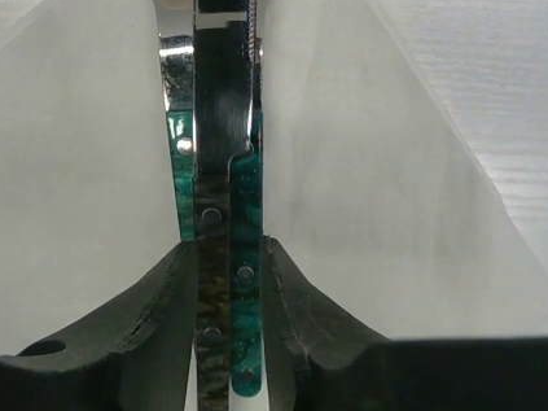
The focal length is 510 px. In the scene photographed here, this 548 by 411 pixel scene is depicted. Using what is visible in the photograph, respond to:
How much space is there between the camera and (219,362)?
188mm

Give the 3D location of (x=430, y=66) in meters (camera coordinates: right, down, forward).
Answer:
(0.051, -0.045, 0.168)

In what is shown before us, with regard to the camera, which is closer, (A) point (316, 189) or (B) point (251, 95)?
(B) point (251, 95)

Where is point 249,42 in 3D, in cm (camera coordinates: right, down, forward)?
(-0.7, -4.8, 14.8)

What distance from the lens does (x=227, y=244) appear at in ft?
0.560

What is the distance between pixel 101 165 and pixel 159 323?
0.101m

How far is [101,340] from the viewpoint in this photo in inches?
3.06

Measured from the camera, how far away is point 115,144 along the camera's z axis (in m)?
0.174

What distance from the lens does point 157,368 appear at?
0.089 metres

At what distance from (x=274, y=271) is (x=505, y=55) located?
111 millimetres

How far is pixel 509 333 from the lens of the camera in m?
0.206

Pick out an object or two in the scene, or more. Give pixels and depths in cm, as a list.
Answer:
- paper napkin (22, 196): 18.0 cm
- utensils (222, 66): 14.9 cm

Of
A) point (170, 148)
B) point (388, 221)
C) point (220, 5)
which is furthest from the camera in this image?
point (388, 221)

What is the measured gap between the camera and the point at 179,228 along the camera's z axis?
0.186 meters

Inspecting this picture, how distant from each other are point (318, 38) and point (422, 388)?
0.480 feet

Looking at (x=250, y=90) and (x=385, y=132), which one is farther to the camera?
(x=385, y=132)

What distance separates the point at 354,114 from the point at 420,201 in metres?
0.040

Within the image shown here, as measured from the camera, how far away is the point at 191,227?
0.570 ft
